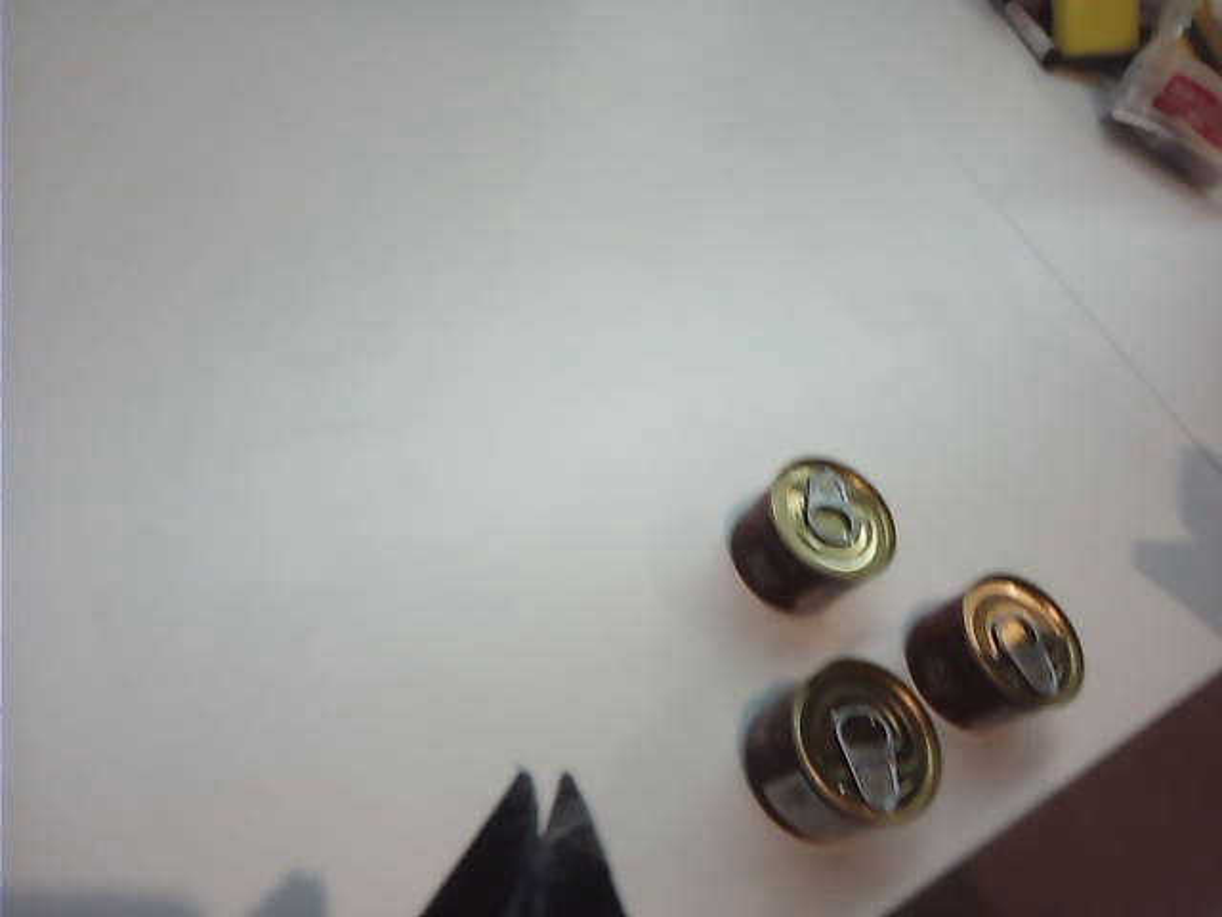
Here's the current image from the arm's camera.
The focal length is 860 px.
1. Before I pick it up, is the can at (842, 755) wider than 3cm?
yes
2. distance from camera to the can at (842, 755), in centimetres? Leave out the unit.
27.6
